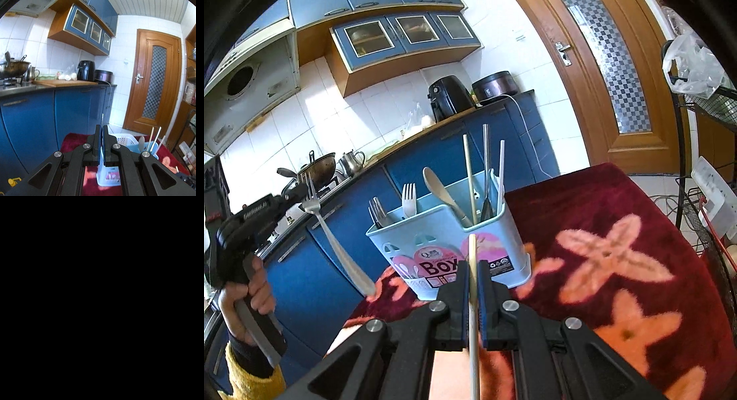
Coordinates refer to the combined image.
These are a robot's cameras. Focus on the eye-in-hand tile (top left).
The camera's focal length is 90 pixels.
When point [53, 97] and the wooden door seen at [154, 84] are compared by distance to the camera, the closer is point [53, 97].
The depth of the air fryer seen at [85, 70] is 1155 mm.
The distance between the lens and the holder seen at [128, 141] is 375 mm.
Point [143, 64] sits 1351 mm from the camera.
Comparing point [91, 72] and point [82, 109], the smaller distance from the camera belongs to point [82, 109].
From the holder seen at [128, 141] to the wooden door seen at [154, 84] it is 1304 mm.
Of point [98, 82] and point [90, 156], the lower depth value goes to point [90, 156].
From the lens, point [144, 73] is about 1364 mm away.
